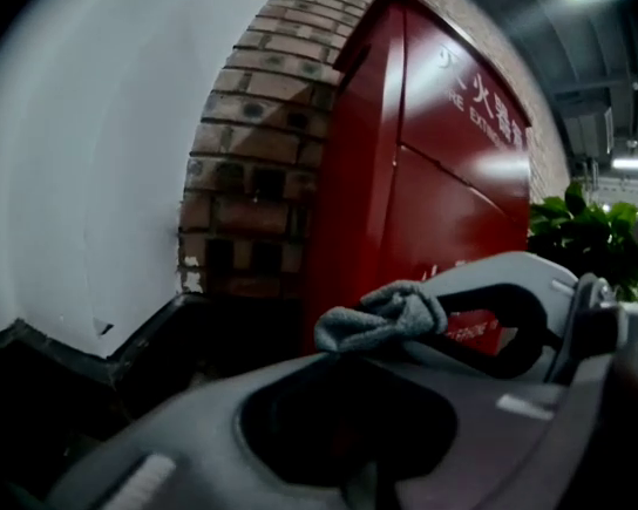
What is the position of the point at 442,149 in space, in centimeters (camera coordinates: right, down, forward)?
(9.8, -8.8, 11.3)

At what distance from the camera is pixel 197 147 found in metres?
0.234

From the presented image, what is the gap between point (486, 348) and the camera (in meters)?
0.197

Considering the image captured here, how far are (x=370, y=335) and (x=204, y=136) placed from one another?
0.351 meters

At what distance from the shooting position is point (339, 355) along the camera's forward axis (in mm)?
97

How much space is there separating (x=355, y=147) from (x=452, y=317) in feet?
0.623

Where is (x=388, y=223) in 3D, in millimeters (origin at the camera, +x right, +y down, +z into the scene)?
(46, -21, 110)

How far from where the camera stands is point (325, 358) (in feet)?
0.298

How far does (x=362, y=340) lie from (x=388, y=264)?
0.053m

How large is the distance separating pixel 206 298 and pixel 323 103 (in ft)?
1.298

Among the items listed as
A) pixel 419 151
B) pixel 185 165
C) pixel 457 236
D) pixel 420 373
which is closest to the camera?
pixel 420 373

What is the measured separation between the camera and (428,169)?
11.2 centimetres

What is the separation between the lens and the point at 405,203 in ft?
0.364

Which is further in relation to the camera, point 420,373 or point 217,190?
point 217,190

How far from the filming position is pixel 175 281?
0.251 metres

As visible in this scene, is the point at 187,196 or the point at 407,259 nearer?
the point at 407,259

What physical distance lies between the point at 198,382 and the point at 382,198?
39.8 centimetres

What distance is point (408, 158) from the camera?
0.107 meters

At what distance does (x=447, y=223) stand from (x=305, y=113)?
293mm

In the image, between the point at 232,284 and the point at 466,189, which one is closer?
the point at 466,189

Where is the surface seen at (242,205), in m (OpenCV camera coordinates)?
(-0.122, -0.078, 0.267)

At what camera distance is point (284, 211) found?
284 mm

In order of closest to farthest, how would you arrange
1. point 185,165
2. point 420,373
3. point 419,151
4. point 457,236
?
point 420,373 < point 419,151 < point 457,236 < point 185,165
